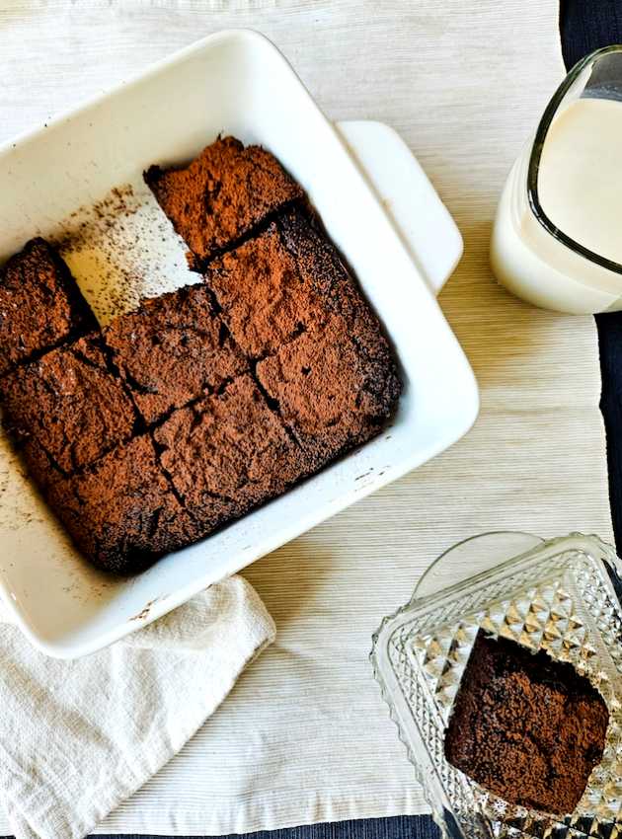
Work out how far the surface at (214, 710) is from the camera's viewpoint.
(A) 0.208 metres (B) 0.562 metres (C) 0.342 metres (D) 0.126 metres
B

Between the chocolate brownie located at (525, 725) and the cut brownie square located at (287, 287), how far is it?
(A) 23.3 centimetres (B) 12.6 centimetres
A

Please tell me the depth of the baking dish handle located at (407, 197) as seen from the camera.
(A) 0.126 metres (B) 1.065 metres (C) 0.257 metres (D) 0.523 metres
D

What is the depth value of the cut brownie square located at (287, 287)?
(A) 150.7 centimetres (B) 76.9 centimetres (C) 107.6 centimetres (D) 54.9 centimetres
D

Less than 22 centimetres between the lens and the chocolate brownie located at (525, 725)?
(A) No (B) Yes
A

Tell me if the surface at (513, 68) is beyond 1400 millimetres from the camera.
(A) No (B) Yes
A

